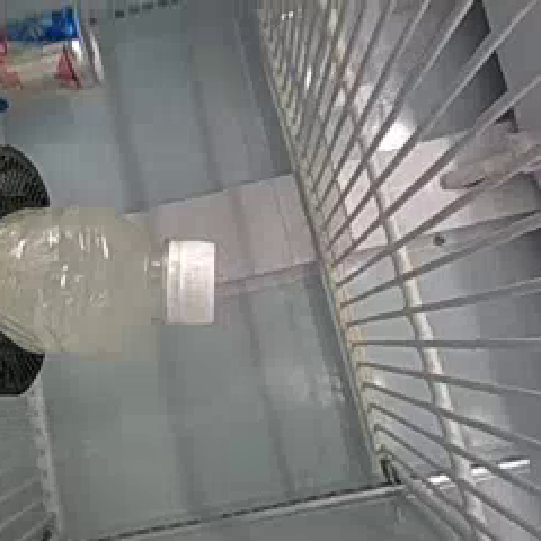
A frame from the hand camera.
Question: Tell me the distance from the viewpoint to the white cap. In mm, please.
Answer: 165 mm

Question: What is the real-world size of the white cap at its longest in mm?
Answer: 28 mm

Question: For a two-finger grasp, how wide is the white cap in mm?
Answer: 15 mm

